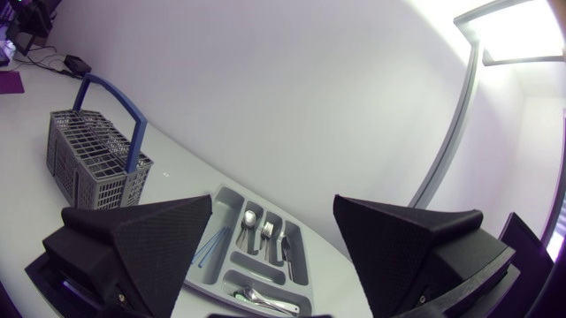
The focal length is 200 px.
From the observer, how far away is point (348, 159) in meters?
0.792

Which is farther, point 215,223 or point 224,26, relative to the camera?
point 224,26

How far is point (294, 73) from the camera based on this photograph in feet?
2.447

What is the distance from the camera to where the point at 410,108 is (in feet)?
2.455

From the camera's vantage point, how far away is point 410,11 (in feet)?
2.186

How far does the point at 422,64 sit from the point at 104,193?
1.177 m

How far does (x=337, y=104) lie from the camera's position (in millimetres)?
760

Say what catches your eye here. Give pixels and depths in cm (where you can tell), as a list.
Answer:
- basket (93, 159)
- organizer (225, 208): 56.7 cm

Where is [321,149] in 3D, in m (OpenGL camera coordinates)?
(0.186, -0.003, -0.789)

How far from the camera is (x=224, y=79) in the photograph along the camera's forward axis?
2.477ft

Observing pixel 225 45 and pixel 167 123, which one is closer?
pixel 225 45

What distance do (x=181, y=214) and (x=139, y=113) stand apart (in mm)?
257

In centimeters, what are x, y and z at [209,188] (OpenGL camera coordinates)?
(-21.4, -12.9, -62.2)

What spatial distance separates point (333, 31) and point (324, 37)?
5.6 centimetres

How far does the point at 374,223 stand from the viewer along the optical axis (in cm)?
6.6

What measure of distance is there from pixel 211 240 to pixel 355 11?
39.30 inches

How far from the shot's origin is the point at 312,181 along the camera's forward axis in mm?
810

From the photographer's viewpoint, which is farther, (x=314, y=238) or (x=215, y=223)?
(x=314, y=238)
